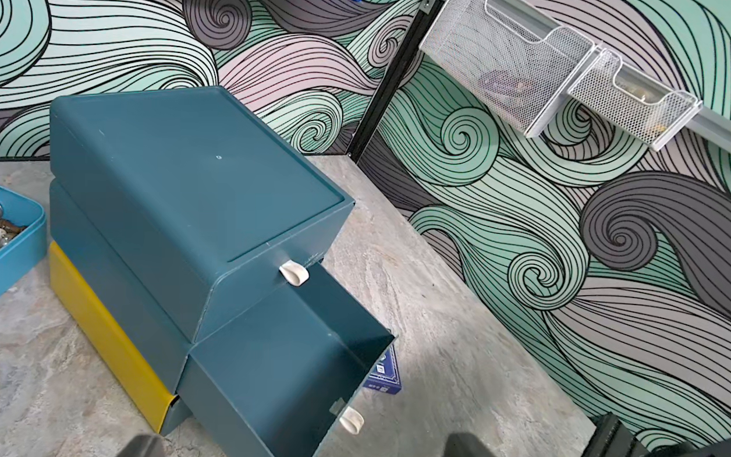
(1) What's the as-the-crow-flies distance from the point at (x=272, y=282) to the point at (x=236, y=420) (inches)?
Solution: 4.1
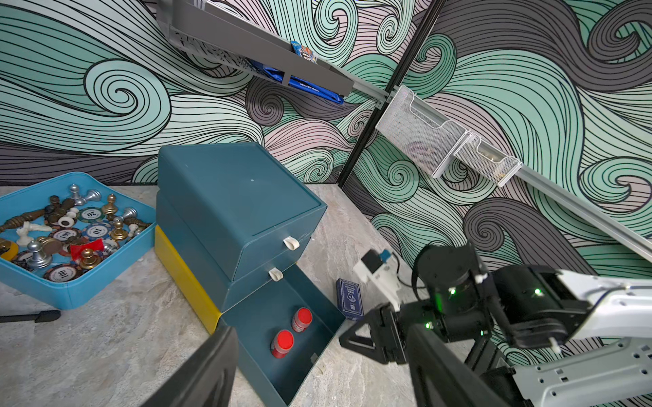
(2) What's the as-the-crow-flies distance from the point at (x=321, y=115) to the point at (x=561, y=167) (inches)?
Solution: 25.5
